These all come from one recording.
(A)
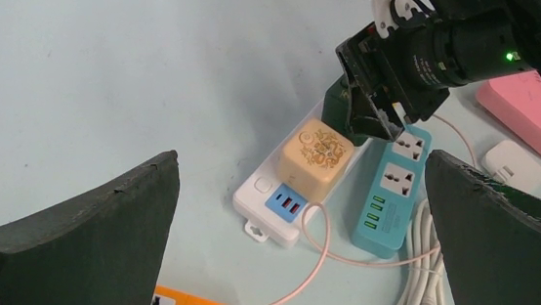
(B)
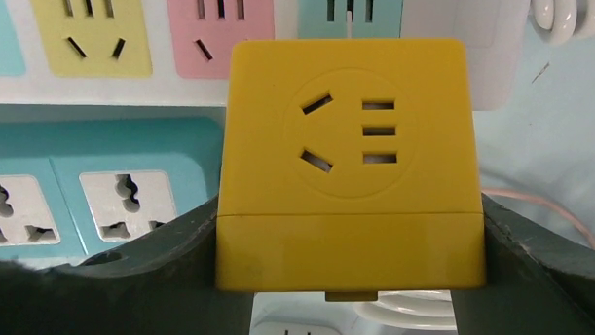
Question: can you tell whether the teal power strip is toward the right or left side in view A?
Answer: Right

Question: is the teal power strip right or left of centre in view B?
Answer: Left

